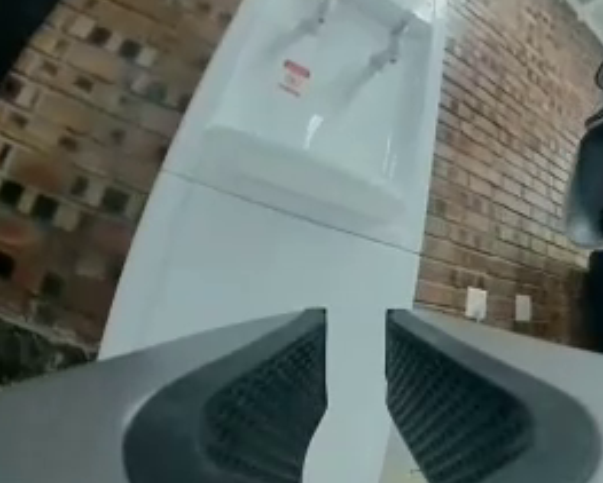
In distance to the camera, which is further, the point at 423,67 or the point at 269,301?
the point at 423,67

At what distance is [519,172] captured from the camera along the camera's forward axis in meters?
1.12

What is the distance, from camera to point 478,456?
0.246 feet

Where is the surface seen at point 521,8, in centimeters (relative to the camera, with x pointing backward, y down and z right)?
(-127.4, -116.3, 112.6)

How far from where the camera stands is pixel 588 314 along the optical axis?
49.66 inches

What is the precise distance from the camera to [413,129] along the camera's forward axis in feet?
1.34

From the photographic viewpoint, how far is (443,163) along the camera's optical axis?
955 millimetres

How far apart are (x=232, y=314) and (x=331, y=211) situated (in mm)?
135

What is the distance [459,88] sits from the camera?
3.312ft

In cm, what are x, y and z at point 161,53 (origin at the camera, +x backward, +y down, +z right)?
(-64.6, -38.0, -31.0)

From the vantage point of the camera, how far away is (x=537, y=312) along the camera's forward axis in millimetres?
1103

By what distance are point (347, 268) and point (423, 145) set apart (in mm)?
189

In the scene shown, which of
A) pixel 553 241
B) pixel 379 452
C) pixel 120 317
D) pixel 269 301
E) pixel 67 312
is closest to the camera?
pixel 120 317

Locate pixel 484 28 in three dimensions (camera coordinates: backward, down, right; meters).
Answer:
(-1.109, -0.857, 0.751)

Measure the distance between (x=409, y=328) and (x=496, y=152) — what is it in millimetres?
1206

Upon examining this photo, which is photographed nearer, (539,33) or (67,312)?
(67,312)

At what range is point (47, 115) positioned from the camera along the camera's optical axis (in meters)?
0.56

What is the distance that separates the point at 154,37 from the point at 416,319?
78.0cm

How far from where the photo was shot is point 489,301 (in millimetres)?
1004

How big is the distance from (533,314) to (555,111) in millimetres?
990

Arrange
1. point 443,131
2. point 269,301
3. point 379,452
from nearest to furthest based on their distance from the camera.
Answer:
point 269,301, point 379,452, point 443,131

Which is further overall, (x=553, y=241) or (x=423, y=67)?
(x=553, y=241)

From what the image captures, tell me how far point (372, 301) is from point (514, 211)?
3.276 ft
